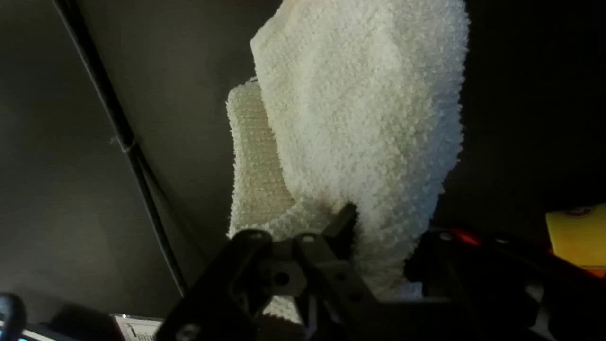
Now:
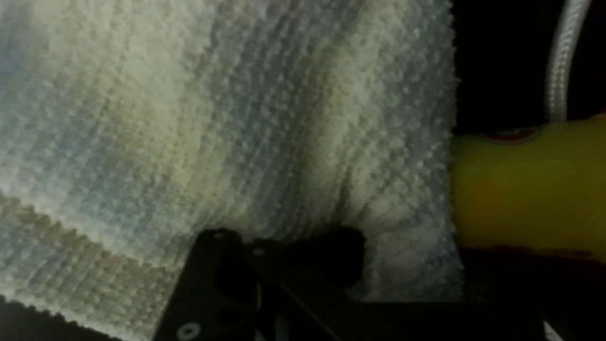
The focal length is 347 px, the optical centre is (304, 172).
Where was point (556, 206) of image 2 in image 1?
out of view
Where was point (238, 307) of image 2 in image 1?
on the gripper
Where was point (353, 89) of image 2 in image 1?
out of view
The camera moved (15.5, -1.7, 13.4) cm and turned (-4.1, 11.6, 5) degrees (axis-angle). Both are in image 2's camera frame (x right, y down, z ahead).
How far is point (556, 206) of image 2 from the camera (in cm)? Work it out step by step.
In image 1: out of view, so can't triangulate
Depth: about 10.7 cm
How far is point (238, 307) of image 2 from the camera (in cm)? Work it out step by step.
In image 1: it moves with the camera, so can't triangulate
Depth: about 8.8 cm
